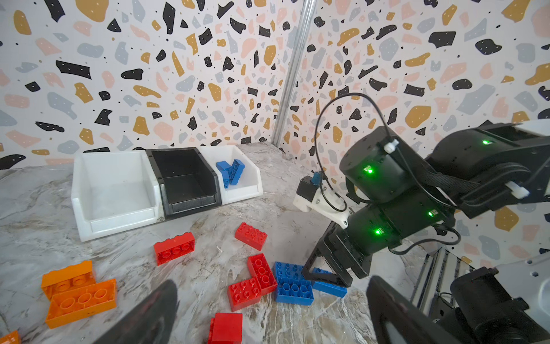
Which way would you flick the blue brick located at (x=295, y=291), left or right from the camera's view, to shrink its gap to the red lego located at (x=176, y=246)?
Left
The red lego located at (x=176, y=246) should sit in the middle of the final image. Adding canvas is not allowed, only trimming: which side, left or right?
Right
